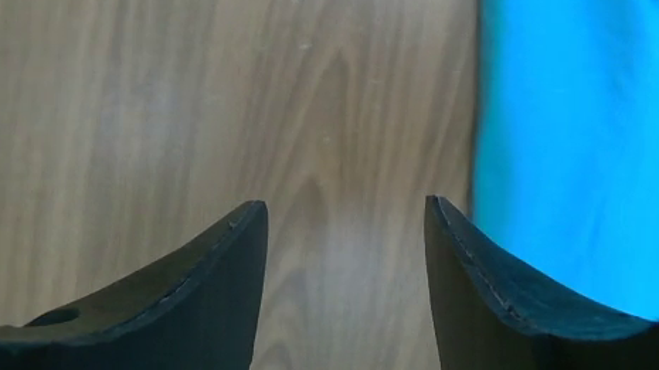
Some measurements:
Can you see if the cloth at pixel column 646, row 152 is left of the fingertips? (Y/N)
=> N
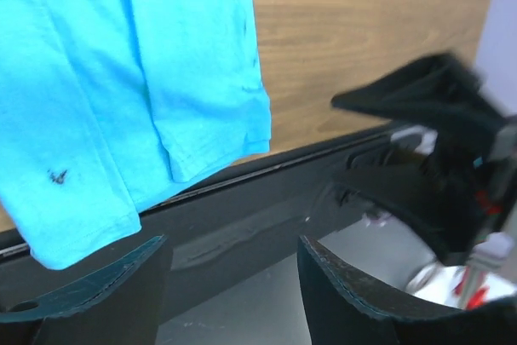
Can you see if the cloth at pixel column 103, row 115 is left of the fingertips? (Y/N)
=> Y
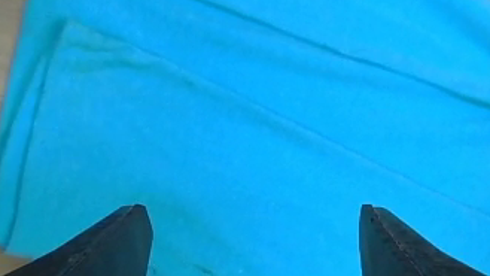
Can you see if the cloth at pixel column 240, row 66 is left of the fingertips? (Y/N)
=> Y
